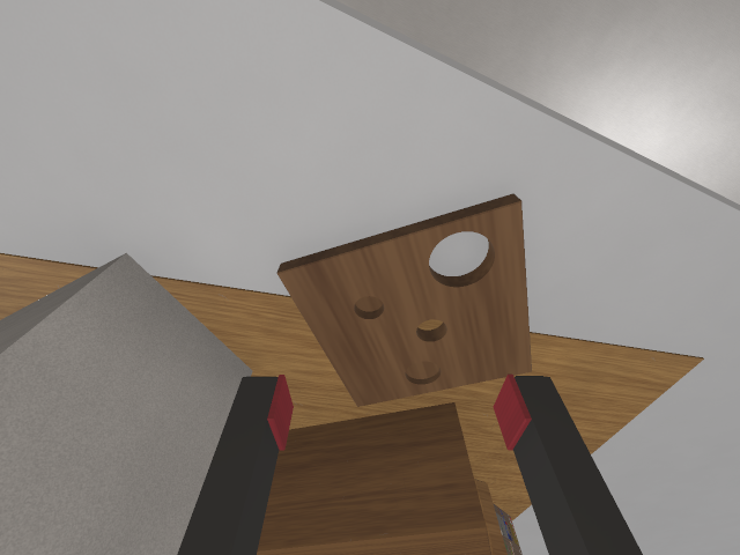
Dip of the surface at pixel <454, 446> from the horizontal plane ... 90 degrees
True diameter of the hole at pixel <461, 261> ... 1 inch
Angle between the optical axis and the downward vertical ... 35 degrees
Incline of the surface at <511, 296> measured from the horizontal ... 0 degrees
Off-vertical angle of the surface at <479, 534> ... 89 degrees
